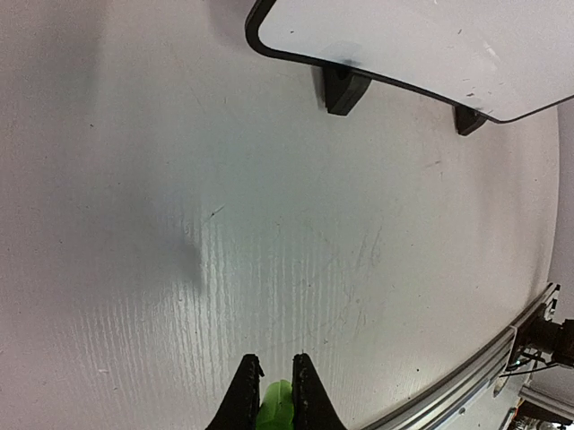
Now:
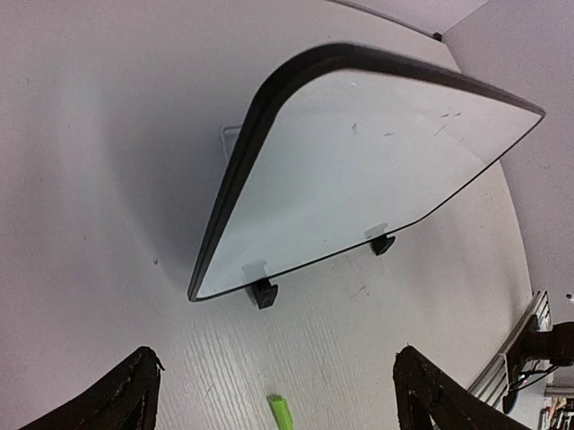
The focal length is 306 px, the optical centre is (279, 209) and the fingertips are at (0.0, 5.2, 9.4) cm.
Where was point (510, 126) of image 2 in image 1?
out of view
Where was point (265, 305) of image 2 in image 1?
[337, 110]
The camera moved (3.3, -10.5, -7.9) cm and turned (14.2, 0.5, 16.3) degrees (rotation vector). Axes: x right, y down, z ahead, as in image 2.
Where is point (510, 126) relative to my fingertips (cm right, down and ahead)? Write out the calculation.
Match in image 1: out of view, so can't triangulate
Estimated depth: about 16.9 cm
Right of the camera: about 16.5 cm
Down from the camera: about -5.9 cm
From the fingertips = (right, down, depth) - fingertips = (16.5, -5.9, 16.9) - (0.0, 5.2, 9.4) = (16.5, -11.1, 7.5) cm
Between the fingers? no
